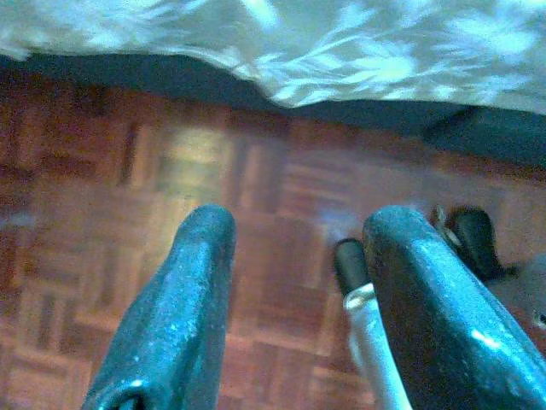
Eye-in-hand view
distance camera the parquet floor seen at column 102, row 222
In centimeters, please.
72.3
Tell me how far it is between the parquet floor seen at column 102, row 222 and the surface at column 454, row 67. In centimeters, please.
68.9
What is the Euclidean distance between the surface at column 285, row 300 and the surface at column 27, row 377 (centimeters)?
60.1
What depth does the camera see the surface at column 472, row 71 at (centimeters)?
32.8
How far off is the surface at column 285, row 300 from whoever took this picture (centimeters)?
69.4
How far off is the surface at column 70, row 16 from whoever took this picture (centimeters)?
35.4
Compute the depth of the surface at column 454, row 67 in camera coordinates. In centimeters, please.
32.6
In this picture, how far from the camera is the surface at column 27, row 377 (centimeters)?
75.2
